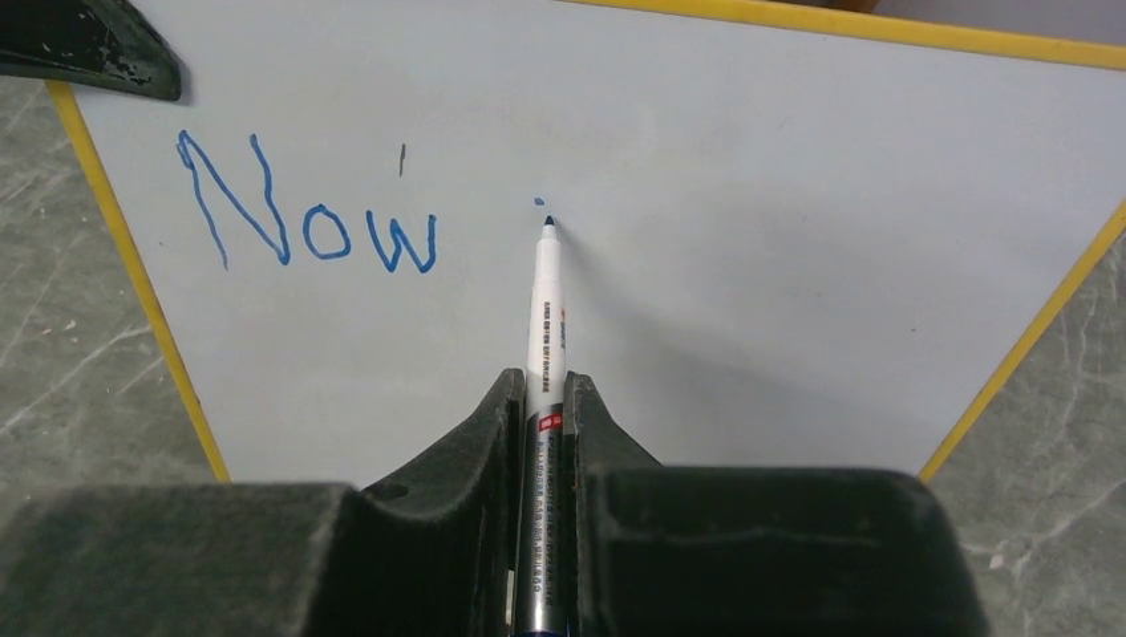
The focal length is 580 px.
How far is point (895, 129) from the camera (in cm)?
17.8
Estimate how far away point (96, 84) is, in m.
0.166
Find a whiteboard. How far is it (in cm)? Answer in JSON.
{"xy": [830, 198], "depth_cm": 19.2}
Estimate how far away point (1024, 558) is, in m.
0.368
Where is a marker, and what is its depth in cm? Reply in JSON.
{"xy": [541, 604], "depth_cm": 9.4}
